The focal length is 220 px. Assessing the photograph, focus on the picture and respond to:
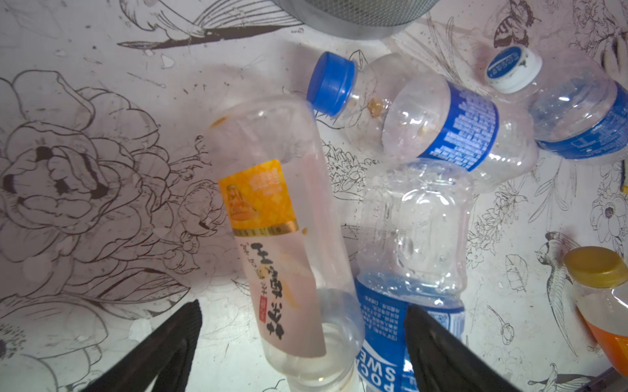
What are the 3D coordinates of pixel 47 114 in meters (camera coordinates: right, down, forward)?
(-0.131, -0.037, 0.112)

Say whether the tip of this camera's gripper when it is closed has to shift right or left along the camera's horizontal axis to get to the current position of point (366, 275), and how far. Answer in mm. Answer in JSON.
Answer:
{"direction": "right", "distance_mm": 39}

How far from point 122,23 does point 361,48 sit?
6.12 inches

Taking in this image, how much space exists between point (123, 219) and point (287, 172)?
10.0cm

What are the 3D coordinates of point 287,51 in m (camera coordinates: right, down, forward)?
(-0.011, -0.092, 0.153)

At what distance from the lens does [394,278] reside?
12.8 cm

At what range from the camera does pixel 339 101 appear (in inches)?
4.94

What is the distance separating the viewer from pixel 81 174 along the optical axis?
0.117 metres

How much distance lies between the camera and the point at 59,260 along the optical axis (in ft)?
0.372

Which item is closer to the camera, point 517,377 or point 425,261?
point 425,261

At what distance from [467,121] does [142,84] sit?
0.619ft

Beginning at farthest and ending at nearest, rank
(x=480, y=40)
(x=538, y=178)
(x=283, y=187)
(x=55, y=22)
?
(x=538, y=178) > (x=480, y=40) > (x=55, y=22) > (x=283, y=187)

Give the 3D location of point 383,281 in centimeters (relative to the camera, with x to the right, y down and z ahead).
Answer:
(4.7, 4.9, 12.9)

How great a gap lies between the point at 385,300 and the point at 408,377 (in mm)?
36

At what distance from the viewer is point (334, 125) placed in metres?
0.165

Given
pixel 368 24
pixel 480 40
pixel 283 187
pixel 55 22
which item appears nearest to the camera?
pixel 283 187

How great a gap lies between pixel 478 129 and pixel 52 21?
23.8 cm

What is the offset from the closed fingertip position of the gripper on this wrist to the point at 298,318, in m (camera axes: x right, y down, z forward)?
(-0.002, 0.003, 0.005)

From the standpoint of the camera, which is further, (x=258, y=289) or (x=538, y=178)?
(x=538, y=178)

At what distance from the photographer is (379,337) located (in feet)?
0.398

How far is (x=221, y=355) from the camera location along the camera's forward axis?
13.9cm

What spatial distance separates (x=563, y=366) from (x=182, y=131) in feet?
1.530

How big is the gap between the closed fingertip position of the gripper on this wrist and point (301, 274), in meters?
0.017

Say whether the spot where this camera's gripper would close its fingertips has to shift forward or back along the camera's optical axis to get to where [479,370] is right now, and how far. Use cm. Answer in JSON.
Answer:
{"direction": "back", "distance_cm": 3.3}

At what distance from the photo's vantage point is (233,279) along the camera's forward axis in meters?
0.141

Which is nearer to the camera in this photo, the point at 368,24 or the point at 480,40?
the point at 368,24

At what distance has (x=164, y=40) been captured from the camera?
0.423 ft
